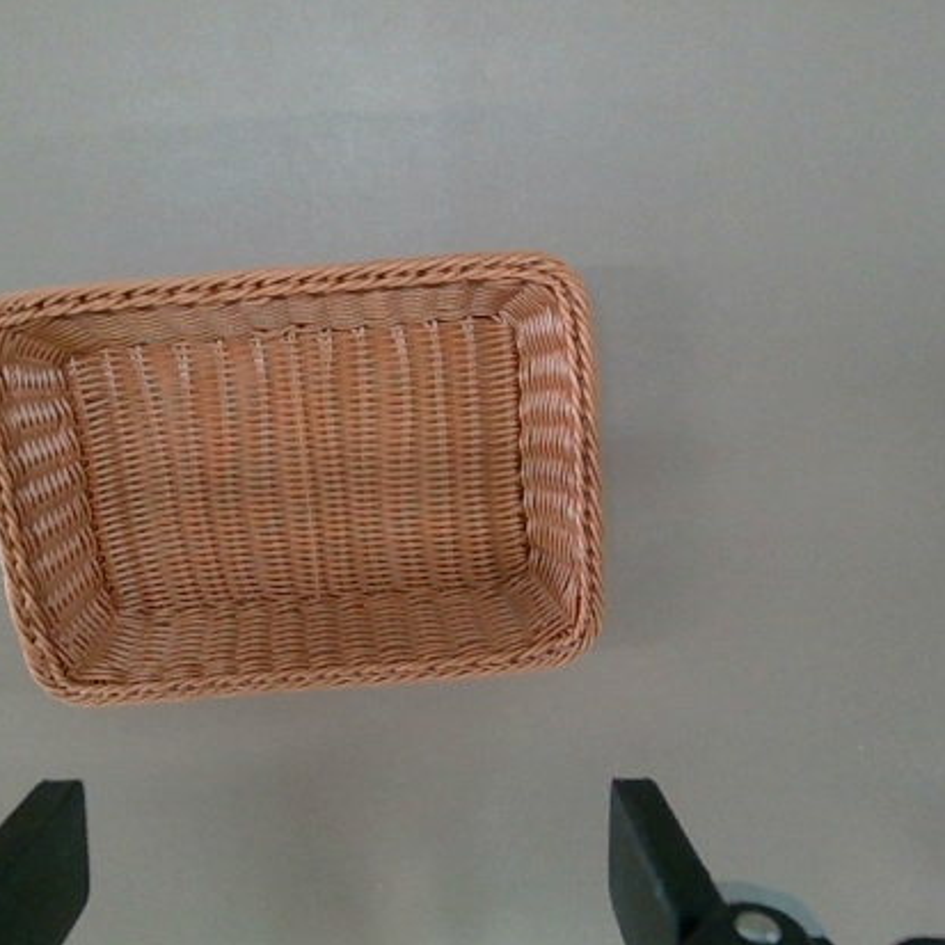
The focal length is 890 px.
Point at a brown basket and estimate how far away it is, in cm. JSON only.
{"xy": [312, 477], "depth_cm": 55.9}
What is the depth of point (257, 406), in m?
0.547
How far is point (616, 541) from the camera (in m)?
0.575
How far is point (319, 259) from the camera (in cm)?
53.1
